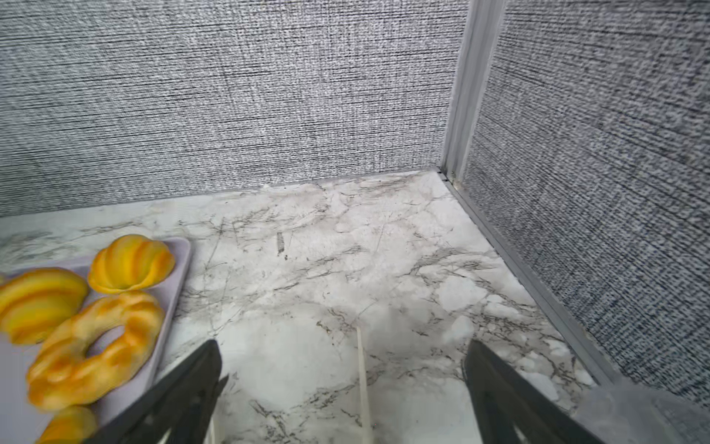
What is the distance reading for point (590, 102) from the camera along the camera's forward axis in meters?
0.28

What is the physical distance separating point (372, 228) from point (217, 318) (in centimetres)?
22.8

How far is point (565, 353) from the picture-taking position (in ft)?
0.76

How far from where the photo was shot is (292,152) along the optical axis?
0.45 m

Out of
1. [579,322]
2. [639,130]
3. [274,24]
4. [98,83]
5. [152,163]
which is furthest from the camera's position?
[152,163]

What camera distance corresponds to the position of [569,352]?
232mm

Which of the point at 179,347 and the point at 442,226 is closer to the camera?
the point at 179,347

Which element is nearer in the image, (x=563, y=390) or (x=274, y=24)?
(x=563, y=390)

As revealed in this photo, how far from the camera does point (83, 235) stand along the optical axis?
40.1cm

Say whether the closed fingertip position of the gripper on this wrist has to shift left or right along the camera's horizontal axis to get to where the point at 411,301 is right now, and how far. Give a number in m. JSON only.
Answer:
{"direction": "right", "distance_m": 0.074}

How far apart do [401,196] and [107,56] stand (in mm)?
482

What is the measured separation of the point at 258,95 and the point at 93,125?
0.28 m

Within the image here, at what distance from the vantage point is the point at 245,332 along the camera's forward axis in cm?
26.5

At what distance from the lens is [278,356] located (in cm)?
24.4

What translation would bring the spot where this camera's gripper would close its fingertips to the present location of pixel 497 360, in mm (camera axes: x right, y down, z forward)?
(50, -6, -13)

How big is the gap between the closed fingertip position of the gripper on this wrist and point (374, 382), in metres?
0.16

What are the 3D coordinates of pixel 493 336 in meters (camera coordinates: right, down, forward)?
(0.147, 0.112, 0.247)

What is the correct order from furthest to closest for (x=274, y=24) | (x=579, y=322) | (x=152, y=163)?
(x=152, y=163)
(x=274, y=24)
(x=579, y=322)

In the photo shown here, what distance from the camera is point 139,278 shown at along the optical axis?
0.976 feet

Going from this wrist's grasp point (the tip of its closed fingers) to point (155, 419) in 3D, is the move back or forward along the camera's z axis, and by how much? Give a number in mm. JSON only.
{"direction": "back", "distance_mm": 35}

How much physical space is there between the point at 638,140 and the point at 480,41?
232mm

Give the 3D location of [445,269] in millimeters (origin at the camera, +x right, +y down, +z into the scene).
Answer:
(125, 63, 312)

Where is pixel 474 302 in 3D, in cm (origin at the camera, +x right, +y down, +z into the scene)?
(14.4, 9.0, 27.6)

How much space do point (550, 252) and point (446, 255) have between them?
14.3 centimetres

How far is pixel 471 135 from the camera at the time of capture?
0.45m

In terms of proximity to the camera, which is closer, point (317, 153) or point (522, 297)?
point (522, 297)

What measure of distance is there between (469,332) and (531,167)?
0.25 m
